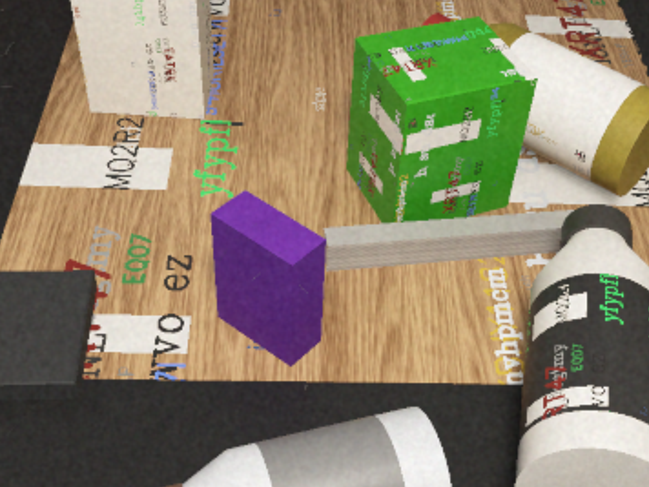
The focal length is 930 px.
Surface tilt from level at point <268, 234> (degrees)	1
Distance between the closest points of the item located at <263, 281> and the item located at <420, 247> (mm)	33
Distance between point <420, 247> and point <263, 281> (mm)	89
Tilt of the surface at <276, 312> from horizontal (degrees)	90
